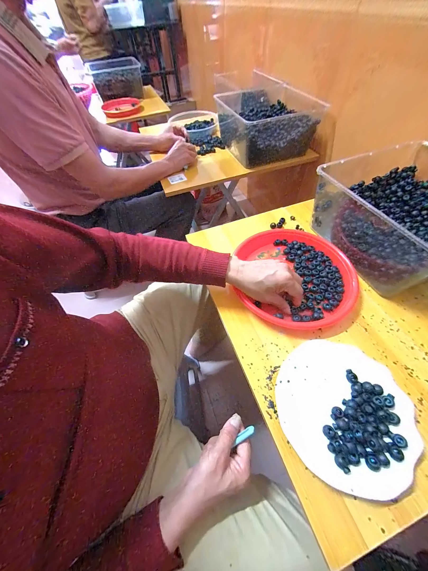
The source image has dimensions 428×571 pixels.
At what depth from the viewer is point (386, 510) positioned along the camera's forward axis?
24.9cm

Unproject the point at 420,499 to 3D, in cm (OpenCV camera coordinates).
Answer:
(25.8, 26.7, 25.2)

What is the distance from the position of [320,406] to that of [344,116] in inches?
35.73

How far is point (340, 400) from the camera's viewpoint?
0.31 metres

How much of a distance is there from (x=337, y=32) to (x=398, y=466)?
1.07 meters

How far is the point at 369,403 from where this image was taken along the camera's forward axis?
0.959 feet

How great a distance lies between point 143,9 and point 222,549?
2760mm

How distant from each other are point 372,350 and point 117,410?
45.5cm

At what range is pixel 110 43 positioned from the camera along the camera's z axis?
160.3cm

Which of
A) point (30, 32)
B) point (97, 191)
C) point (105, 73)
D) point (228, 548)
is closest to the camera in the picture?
point (228, 548)

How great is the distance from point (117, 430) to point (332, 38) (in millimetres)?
1183

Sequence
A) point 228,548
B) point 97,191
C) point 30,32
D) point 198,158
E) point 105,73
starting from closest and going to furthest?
point 228,548 → point 30,32 → point 97,191 → point 198,158 → point 105,73

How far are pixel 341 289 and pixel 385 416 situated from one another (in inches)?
8.69

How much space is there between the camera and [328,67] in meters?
0.69

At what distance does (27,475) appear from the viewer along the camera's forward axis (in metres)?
0.27

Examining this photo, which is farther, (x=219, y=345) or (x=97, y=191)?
(x=219, y=345)

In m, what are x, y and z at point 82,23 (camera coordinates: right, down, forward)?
(-0.927, -1.845, 1.419)

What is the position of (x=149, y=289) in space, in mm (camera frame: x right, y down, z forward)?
(-159, 9, 493)

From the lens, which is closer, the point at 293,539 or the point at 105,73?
the point at 293,539

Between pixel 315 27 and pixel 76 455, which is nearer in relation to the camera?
pixel 76 455

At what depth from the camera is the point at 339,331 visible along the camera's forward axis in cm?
38.0

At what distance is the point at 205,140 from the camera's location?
0.87 metres

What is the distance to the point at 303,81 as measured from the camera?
89.7 cm
